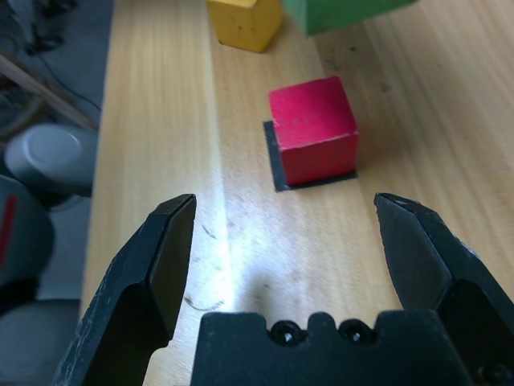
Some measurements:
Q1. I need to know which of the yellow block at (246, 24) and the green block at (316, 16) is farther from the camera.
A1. The yellow block

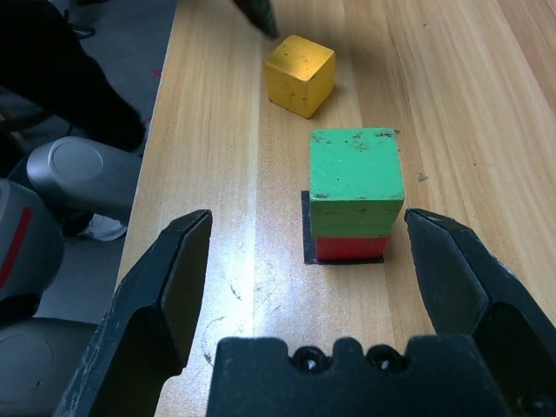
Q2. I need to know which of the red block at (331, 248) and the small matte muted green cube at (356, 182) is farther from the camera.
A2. The red block

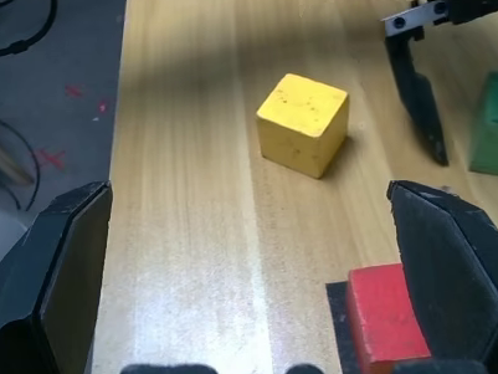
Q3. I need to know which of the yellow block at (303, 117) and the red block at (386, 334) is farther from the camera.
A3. The yellow block

